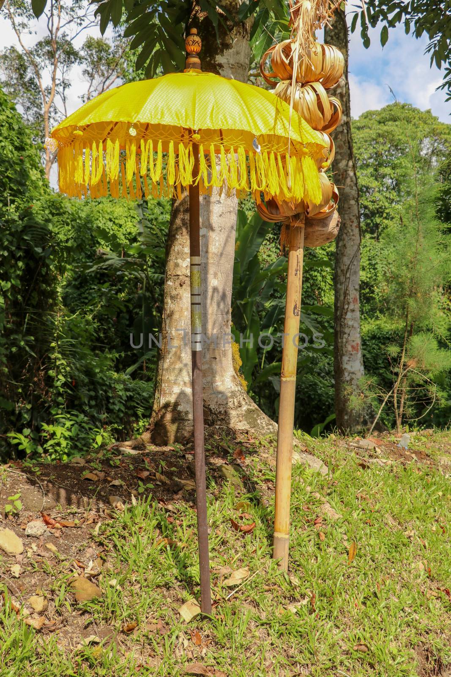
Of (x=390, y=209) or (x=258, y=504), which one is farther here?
(x=390, y=209)

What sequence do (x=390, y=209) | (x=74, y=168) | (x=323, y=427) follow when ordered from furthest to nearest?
(x=390, y=209)
(x=323, y=427)
(x=74, y=168)

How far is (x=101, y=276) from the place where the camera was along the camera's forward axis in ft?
28.7

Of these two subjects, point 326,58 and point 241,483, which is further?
point 241,483

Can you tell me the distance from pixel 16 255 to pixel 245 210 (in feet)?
28.9

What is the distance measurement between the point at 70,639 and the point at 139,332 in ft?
19.0

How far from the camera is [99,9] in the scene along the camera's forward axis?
10.9ft

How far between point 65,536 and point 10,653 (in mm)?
644

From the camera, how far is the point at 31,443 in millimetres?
4250

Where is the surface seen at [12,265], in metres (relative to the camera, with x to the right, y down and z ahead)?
(-1.69, -0.58, 4.11)

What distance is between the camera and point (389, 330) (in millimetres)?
9641

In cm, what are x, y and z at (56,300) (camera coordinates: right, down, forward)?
(-158, -35, 480)

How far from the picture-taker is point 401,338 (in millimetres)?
6230

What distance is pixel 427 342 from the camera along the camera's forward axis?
5.07m

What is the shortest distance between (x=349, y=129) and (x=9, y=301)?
363cm

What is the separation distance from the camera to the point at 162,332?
387 cm

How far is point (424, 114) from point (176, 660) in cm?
2288

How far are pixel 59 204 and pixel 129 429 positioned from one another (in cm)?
271

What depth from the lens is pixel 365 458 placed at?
163 inches

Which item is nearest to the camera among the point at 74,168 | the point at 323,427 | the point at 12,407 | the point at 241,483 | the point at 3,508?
the point at 74,168

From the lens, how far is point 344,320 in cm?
521

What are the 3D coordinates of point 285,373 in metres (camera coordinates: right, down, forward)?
(0.30, 0.18, 2.56)

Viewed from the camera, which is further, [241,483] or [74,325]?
[74,325]
